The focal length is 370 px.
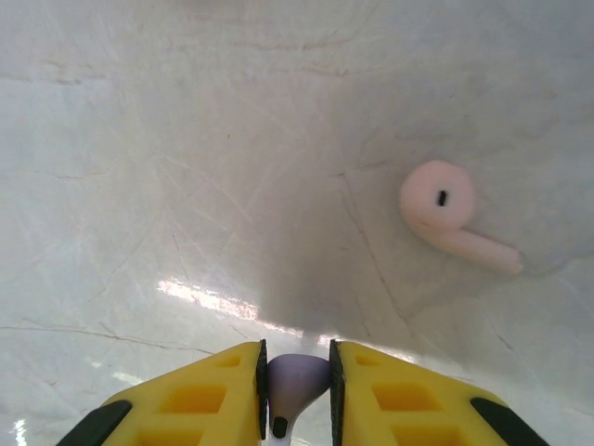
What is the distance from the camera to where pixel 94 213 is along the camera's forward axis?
0.110 m

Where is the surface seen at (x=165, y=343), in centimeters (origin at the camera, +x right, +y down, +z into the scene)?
(-4.1, 3.8, 11.7)

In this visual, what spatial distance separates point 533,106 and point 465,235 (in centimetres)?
3.1

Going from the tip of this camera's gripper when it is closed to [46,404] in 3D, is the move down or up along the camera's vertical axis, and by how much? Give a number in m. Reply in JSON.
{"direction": "down", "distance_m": 0.033}

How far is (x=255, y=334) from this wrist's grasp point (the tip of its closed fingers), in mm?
20

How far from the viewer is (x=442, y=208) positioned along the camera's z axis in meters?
0.076

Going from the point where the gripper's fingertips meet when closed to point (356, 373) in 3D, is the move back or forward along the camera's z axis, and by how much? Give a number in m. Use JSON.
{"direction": "back", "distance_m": 0.021}

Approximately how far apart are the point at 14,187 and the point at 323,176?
9.9cm

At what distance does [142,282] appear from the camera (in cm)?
11.3

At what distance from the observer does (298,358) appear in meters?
0.091

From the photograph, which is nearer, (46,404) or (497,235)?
(497,235)

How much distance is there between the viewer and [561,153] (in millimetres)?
80

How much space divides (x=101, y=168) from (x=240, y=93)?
0.048m

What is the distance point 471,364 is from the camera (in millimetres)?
96

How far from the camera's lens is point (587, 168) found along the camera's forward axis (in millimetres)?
79

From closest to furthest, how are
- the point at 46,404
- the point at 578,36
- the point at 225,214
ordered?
the point at 578,36 < the point at 225,214 < the point at 46,404

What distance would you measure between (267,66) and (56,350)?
121 mm

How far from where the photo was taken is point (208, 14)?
0.088 meters

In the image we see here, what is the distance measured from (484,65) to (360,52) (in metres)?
0.027

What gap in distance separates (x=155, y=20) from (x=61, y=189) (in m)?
0.058

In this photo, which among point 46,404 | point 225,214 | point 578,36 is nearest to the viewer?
point 578,36

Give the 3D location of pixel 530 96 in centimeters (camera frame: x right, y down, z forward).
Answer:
(5.1, -2.8, 7.8)

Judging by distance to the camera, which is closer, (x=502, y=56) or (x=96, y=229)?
(x=502, y=56)

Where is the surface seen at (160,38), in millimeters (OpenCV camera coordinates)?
(-34, -47, 92)

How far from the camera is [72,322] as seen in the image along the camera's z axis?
0.406 ft

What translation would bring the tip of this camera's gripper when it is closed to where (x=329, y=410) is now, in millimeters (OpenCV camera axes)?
(10, 21, 17)

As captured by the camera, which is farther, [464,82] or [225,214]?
[225,214]
